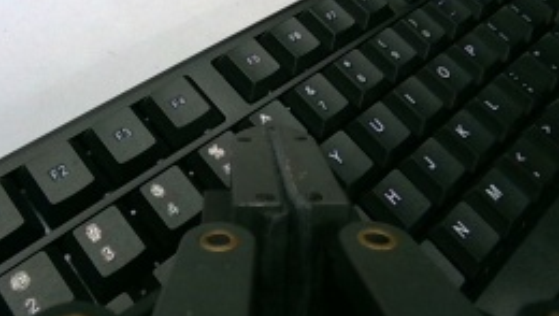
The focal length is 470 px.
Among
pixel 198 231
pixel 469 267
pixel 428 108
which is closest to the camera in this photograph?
pixel 198 231

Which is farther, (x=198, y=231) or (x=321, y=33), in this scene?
(x=321, y=33)

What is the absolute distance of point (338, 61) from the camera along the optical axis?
153mm

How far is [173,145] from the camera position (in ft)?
0.41

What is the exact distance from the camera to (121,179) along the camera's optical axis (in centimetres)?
11.8

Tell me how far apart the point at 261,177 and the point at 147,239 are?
0.04m

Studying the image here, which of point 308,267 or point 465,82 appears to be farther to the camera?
point 465,82

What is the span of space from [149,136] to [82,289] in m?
0.04

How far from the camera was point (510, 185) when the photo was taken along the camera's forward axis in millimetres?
150

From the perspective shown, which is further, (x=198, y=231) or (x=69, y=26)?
(x=69, y=26)

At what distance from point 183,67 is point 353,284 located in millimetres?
93

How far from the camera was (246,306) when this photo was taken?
58 mm

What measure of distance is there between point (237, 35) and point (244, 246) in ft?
0.32

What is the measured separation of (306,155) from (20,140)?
9.4 cm

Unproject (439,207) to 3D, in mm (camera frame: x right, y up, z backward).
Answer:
(46, -14, -142)

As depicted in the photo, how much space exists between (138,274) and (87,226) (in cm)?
1.7

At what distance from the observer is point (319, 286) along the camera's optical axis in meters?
0.08

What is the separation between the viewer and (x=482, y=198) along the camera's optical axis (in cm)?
14.4

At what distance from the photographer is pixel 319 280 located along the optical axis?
0.08m

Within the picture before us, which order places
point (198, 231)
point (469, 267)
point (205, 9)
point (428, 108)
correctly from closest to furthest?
point (198, 231), point (469, 267), point (428, 108), point (205, 9)

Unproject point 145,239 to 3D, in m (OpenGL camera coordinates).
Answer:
(-0.033, -0.020, -0.111)

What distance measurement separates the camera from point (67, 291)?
10.0cm

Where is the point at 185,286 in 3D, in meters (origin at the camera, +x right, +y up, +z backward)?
(-0.012, -0.017, -0.060)
